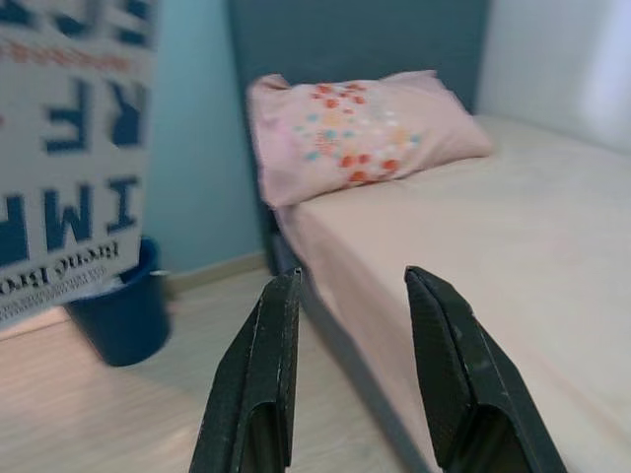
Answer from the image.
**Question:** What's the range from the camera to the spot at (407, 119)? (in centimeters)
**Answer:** About 102.7 centimeters.

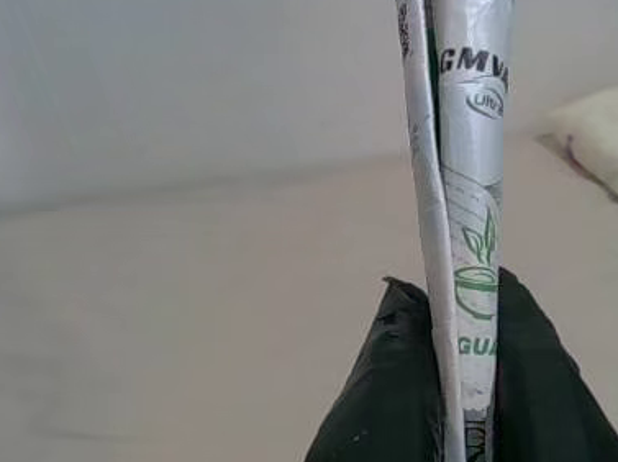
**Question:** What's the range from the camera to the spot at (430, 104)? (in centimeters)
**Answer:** About 9.7 centimeters.

